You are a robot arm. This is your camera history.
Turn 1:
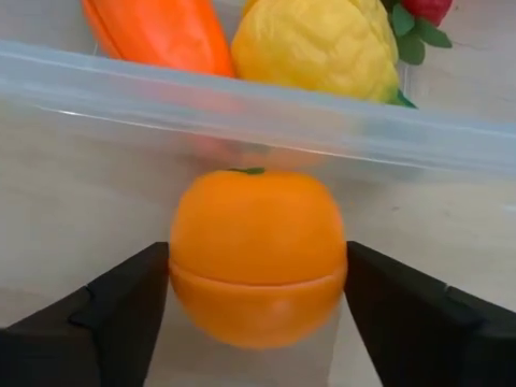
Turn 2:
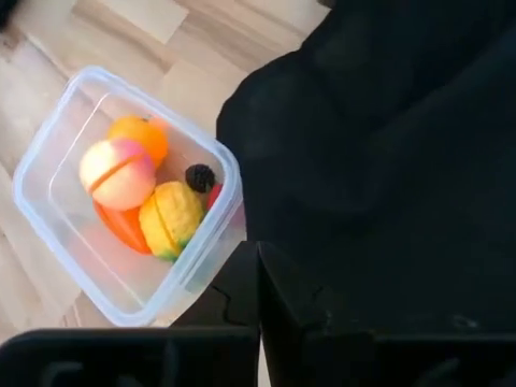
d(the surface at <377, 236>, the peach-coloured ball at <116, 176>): 6.7 inches.
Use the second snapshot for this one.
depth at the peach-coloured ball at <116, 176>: 8.9 inches.
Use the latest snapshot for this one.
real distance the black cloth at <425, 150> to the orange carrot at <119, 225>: 8.7 inches.
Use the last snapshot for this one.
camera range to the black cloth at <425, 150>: 8.1 inches.
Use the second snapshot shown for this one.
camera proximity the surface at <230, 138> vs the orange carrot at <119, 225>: The surface at <230, 138>.
